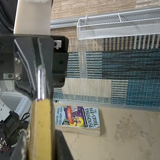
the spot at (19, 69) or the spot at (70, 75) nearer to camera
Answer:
Closer: the spot at (19, 69)
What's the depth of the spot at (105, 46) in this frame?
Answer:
Roughly 63.6cm from the viewpoint.
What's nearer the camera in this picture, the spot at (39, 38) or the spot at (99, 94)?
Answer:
Pretty sure it's the spot at (39, 38).
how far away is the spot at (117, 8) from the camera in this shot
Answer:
Looks like 54.6cm.
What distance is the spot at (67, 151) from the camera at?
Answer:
The spot at (67, 151) sits about 7.8cm away.
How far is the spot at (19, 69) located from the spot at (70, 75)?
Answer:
About 59.5cm, straight-line.
